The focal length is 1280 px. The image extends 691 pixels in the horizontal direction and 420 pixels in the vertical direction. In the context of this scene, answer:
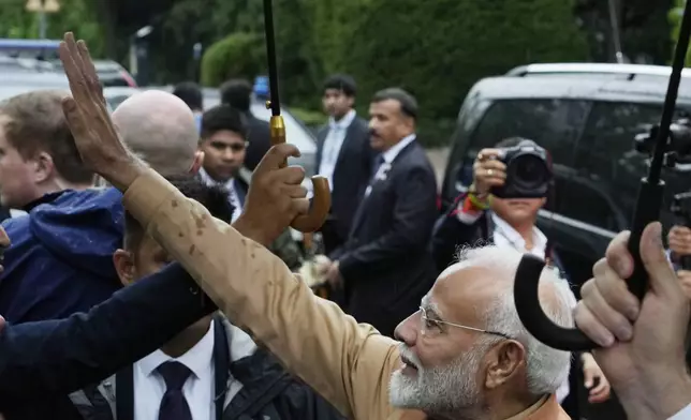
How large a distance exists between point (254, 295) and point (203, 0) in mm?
43198

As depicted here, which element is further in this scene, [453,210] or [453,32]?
[453,32]

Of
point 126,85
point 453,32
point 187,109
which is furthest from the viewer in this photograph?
point 453,32

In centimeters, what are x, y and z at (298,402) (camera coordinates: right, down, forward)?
(-10, 40, 269)

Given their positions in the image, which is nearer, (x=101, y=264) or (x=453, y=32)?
(x=101, y=264)

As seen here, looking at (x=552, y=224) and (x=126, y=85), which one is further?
(x=126, y=85)

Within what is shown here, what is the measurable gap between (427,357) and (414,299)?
443 cm

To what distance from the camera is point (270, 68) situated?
6.98 feet

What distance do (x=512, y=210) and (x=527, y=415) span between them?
2335mm

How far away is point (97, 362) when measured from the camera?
226cm

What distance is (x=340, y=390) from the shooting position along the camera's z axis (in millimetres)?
2568

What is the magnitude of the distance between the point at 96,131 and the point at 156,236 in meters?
0.25

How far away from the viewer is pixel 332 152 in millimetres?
9367

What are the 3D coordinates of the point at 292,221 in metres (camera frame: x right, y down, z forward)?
(-0.10, 0.02, 2.30)

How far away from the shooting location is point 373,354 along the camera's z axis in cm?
259

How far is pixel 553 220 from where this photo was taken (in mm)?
6082

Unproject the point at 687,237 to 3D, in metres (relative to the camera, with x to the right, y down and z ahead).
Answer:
(1.06, 0.09, 3.99)

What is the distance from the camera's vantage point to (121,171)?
224 cm

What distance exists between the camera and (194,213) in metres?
2.34

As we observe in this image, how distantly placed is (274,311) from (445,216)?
2.81 metres

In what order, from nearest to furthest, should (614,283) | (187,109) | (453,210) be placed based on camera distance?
(614,283)
(187,109)
(453,210)

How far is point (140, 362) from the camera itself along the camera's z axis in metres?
2.68

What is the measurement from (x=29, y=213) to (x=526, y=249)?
211 centimetres
